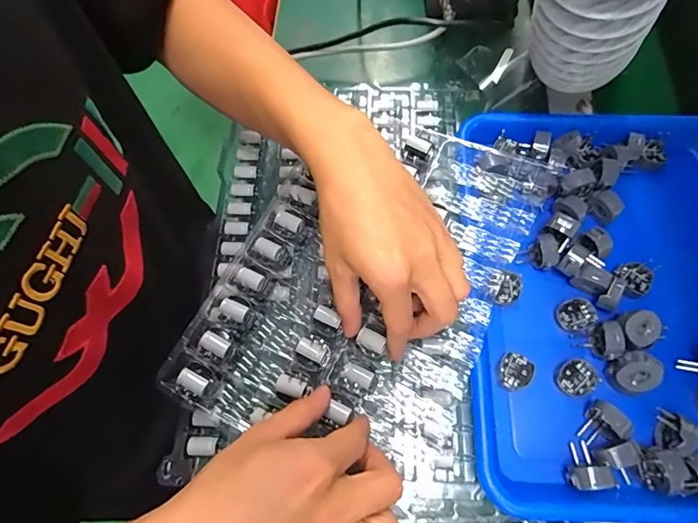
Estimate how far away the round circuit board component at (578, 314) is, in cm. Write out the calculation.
Endpoints: (554, 316), (597, 316)
Physical size ≈ 3.5 cm
Apparent size = 597 - 554 = 43 px
Focal length ≈ 430 px
Distance = focal length * physical size / apparent size = 430 * 3.5 / 43 = 35.0 cm
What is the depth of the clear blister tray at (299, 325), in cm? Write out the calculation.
Endpoints: (160, 479), (554, 176)
Physical size ≈ 40.2 cm
Apparent size = sqrt((554 - 160)^2 + (479 - 176)^2) = 497 px
Distance = focal length * physical size / apparent size = 430 * 40.2 / 497 = 34.8 cm
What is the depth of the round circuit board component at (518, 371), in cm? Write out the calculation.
Endpoints: (513, 352), (513, 391)
Physical size ≈ 3.0 cm
Apparent size = 391 - 352 = 39 px
Distance = focal length * physical size / apparent size = 430 * 3.0 / 39 = 33.1 cm
